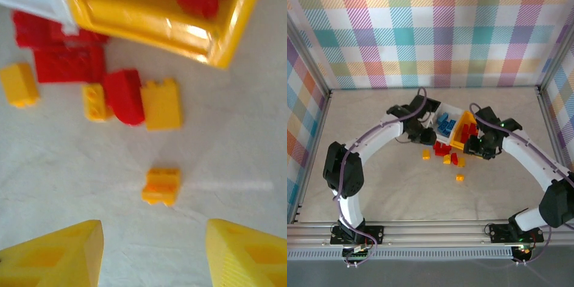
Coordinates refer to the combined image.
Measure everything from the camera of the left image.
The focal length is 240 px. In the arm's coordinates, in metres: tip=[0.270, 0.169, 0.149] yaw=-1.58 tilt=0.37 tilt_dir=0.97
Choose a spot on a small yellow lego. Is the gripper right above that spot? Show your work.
Small yellow lego: pixel (161, 185)
Where the gripper would land: (198, 142)
Error right in the picture: about -0.031 m
Error up in the picture: about -0.040 m
Picture right, in the arm's axes = (cos(yaw), sin(yaw)) = (cos(-1.58), sin(-1.58)) = (-0.009, -1.000)
Picture up, in the arm's axes = (-sin(yaw), cos(yaw)) = (1.000, -0.009)
Move = error right * picture right + error up * picture up = -0.031 * (-0.009, -1.000) + (-0.040) * (1.000, -0.009) = (-0.040, 0.031) m
New position = tip + move = (0.270, 0.169) + (-0.040, 0.031) = (0.230, 0.200) m
Distance to move = sqrt((-0.040)^2 + 0.031^2) = 0.051 m
Lined up (within 0.02 m)? 0.051 >= 0.02, so no
